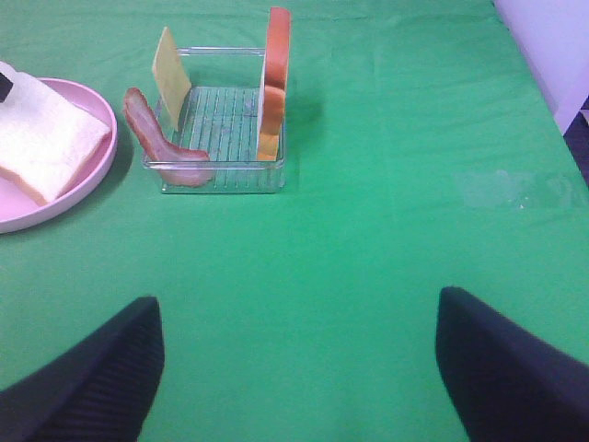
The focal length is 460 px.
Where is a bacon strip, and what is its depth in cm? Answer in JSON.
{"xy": [140, 115], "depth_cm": 42.3}
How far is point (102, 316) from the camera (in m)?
0.376
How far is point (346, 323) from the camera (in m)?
0.373
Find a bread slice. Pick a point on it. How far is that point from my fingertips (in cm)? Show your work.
Where the fingertips would meet: at (295, 324), depth ≈ 12.0 cm
Bread slice: at (274, 71), depth ≈ 39.9 cm
Ahead = object depth - fingertip depth = 39.9 - 12.0 = 27.9 cm
Right of the fingertips ≈ -1.8 cm
Down from the fingertips ≈ -14.6 cm
Total distance = √(ahead² + right² + down²) = √(27.9² + (-1.8)² + (-14.6)²) = 31.5 cm
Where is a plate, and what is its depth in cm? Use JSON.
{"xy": [21, 212], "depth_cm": 43.6}
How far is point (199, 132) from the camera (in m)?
0.516
